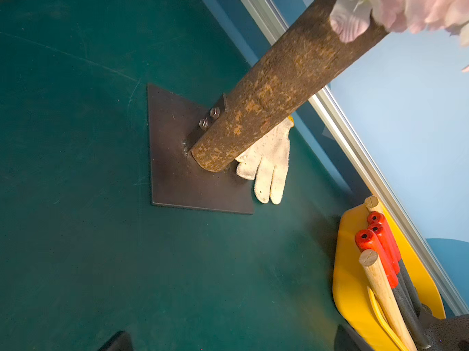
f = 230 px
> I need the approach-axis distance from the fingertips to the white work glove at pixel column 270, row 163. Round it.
11 inches
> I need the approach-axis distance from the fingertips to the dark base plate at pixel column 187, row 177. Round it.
7 inches
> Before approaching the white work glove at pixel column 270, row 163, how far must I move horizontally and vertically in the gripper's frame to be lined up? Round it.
right 2 inches / down 1 inch
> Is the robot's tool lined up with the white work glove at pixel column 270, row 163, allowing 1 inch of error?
no
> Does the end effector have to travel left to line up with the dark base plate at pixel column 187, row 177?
yes
